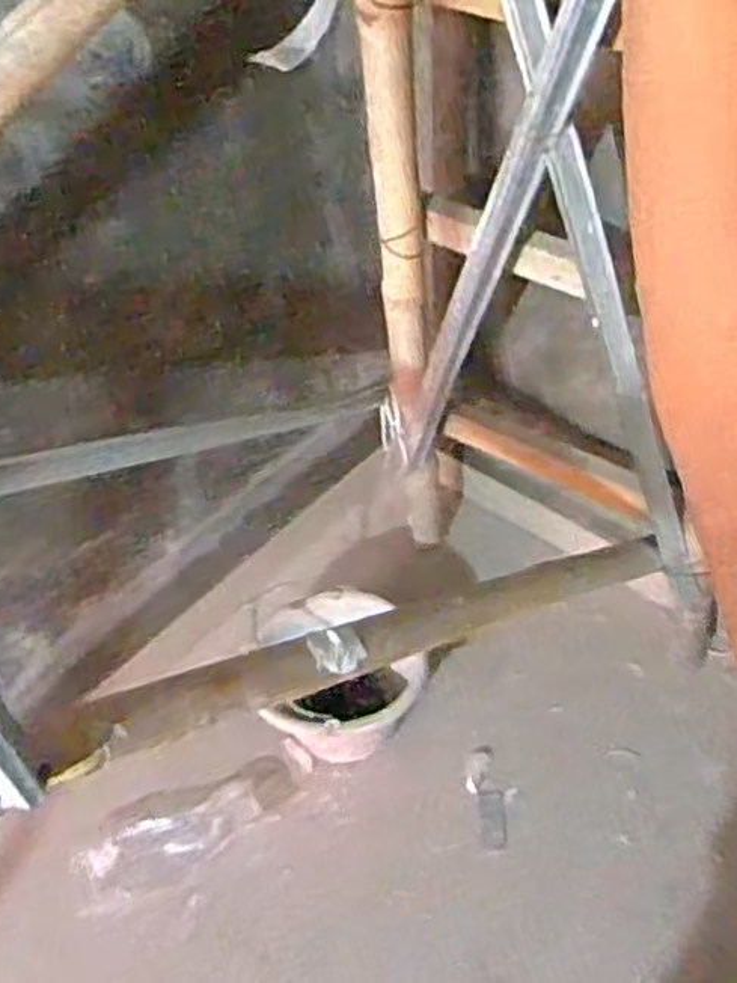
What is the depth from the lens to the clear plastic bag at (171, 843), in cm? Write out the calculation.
Opposite edges: (75, 872), (297, 773)
Physical span across the view ≈ 39.7 cm
Span in the image = √((297 - 75)² + (872 - 773)²) = 243 px
Focal length ≈ 980 px
Distance = focal length × physical span / span in the image = 980 × 39.7 / 243 = 160.1 cm
